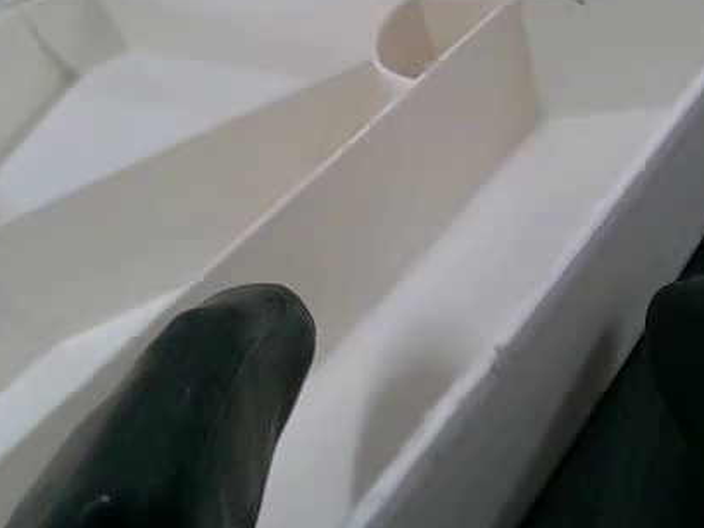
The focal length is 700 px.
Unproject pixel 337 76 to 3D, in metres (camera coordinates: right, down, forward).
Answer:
(-0.003, -0.047, 0.176)

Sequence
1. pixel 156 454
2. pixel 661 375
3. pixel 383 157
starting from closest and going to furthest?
pixel 156 454
pixel 661 375
pixel 383 157

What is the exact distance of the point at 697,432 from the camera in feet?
0.270

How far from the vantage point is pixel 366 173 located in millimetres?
146

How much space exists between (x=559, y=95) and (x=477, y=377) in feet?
0.396

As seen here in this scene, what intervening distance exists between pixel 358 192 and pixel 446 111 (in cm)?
3.2

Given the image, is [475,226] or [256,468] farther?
[475,226]

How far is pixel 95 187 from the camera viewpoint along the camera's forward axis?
0.171 meters

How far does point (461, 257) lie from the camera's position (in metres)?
0.161

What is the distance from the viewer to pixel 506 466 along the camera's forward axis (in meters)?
0.098

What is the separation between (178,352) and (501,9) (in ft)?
0.426

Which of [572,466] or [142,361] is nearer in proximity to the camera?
[142,361]

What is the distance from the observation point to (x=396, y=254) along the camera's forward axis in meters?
0.158

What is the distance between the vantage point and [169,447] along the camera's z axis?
64mm

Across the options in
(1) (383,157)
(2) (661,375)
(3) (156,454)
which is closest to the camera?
(3) (156,454)

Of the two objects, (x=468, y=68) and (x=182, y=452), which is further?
(x=468, y=68)

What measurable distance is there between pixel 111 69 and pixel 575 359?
0.900ft

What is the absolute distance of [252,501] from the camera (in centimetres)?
7.8

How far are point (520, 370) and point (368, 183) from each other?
6.6 cm

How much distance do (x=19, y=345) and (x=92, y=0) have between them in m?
0.192

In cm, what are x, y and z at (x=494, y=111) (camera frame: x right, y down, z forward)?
(3.6, -3.9, 17.3)

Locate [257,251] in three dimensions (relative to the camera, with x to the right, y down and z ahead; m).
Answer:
(-0.017, -0.002, 0.130)

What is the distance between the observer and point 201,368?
7.3cm
